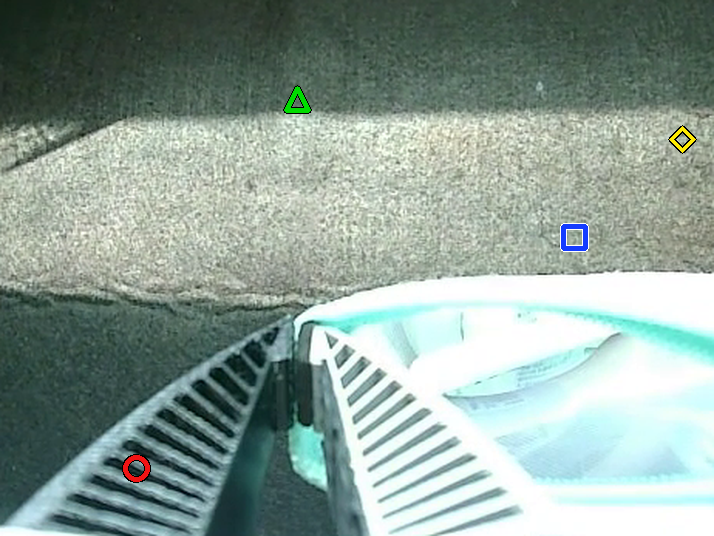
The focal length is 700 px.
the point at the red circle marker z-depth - 0.093 metres
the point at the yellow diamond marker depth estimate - 0.278 metres
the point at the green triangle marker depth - 0.291 metres
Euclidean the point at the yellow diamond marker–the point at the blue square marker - 0.057 metres
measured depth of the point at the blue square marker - 0.281 metres
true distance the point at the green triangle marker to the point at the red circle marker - 0.221 metres
